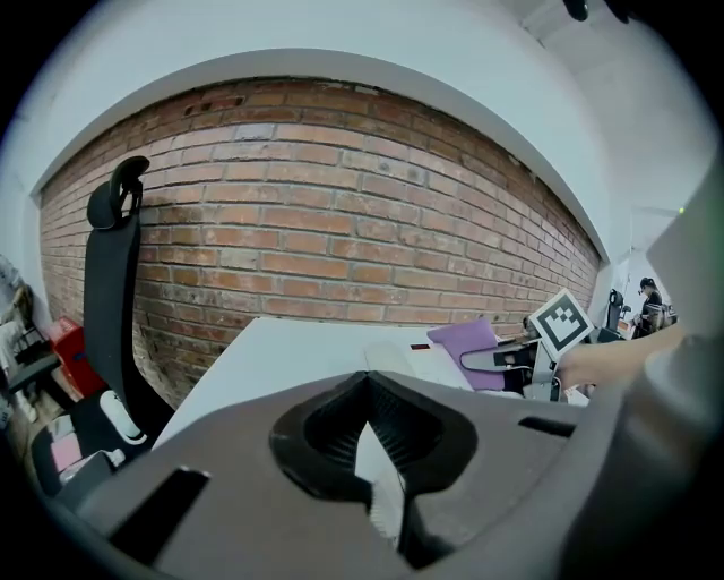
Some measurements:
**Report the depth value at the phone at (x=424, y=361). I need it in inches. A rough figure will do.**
10 in

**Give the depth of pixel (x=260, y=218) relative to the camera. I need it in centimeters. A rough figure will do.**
38 cm

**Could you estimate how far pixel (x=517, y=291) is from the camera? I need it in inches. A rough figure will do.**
24 in

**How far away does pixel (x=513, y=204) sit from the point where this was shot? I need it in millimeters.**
503 mm

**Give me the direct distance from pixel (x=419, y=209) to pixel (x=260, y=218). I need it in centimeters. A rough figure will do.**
43 cm

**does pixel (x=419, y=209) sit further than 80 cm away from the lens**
no

